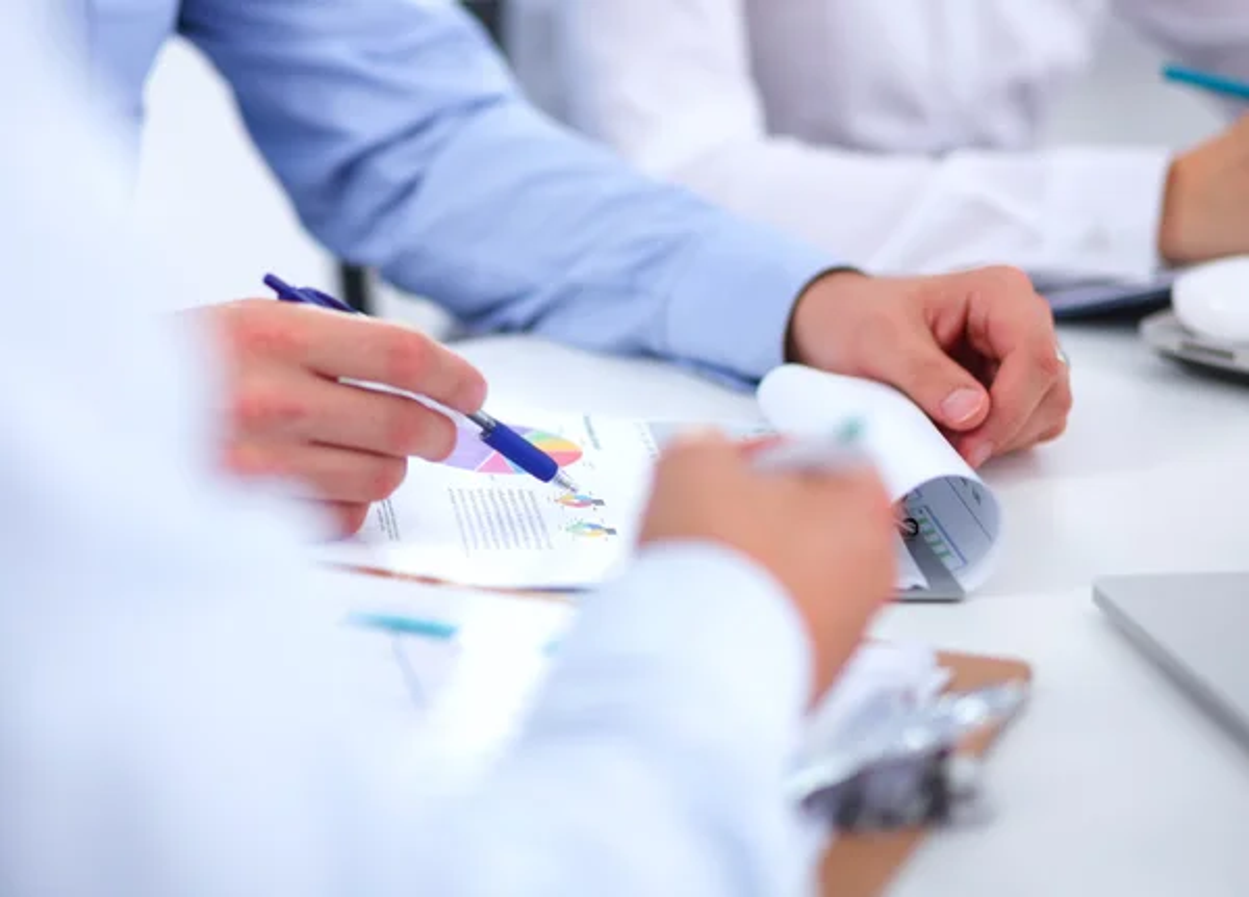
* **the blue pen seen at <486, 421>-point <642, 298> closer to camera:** the blue pen seen at <486, 421>
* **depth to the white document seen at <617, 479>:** 93.8 cm
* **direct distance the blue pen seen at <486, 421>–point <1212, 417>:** 34.5 cm
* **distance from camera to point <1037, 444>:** 102.9 cm
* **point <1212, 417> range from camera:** 106.5 cm
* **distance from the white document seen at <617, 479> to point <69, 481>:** 39.6 cm
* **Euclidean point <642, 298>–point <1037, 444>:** 22.3 cm
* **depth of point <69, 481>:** 56.2 cm
